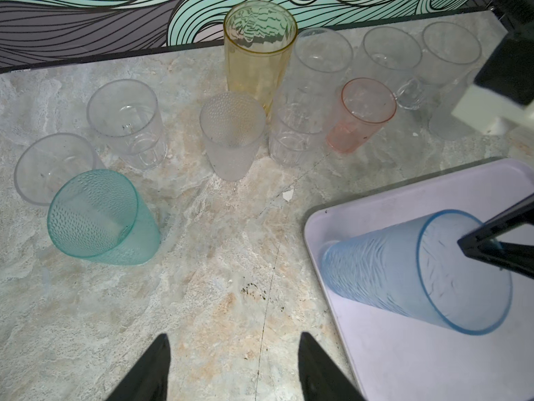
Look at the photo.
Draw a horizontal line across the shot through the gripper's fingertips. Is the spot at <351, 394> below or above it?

Below.

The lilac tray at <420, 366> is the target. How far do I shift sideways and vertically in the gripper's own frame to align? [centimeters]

22.1 centimeters right, 18.7 centimeters down.

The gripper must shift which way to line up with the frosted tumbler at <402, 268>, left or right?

Right.

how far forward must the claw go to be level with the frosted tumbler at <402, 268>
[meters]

0.072 meters.

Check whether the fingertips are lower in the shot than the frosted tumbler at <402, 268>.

Yes.

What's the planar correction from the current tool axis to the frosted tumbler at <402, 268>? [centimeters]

12.6 centimeters right, 2.5 centimeters down.

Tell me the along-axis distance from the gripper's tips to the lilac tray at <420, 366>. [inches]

4.0 inches.

